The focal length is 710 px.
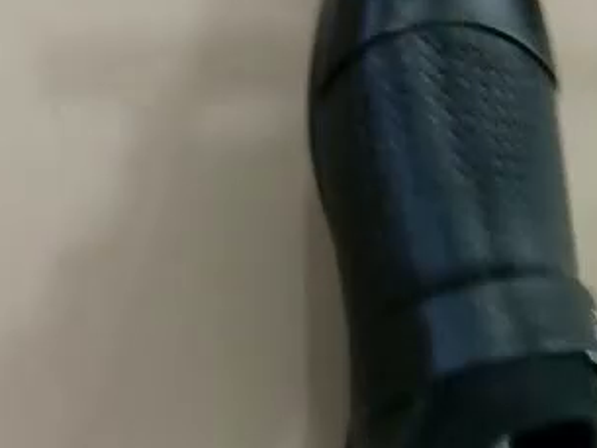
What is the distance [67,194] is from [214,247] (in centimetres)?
5.2

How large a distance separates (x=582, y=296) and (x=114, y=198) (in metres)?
0.148

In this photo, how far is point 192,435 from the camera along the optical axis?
0.813 ft

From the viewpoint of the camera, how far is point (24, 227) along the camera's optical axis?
0.223 metres

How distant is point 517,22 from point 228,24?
0.092m

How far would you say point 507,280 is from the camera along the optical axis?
0.179m

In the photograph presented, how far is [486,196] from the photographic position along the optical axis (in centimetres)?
18.8

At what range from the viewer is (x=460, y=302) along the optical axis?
0.178 meters

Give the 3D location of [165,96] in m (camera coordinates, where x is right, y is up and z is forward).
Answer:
(-0.043, 0.042, 0.227)

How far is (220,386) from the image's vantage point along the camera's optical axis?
24.7 cm

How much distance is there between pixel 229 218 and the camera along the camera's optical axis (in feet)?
0.783

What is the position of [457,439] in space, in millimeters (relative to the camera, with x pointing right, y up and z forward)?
(40, -54, 171)

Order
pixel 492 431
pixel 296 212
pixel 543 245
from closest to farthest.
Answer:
pixel 492 431
pixel 543 245
pixel 296 212

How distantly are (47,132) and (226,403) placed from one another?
113 millimetres

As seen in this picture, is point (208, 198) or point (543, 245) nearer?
point (543, 245)

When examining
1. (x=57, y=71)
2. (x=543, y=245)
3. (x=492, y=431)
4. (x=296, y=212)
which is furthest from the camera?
(x=296, y=212)

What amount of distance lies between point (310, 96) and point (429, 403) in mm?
109

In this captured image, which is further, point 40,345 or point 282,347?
point 282,347

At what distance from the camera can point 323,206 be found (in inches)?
9.67

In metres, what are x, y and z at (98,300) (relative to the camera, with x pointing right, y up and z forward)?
(-0.067, -0.025, 0.232)

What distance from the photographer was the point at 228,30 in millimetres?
228

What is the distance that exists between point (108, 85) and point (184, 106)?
2.6 centimetres

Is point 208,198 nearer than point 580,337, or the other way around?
point 580,337
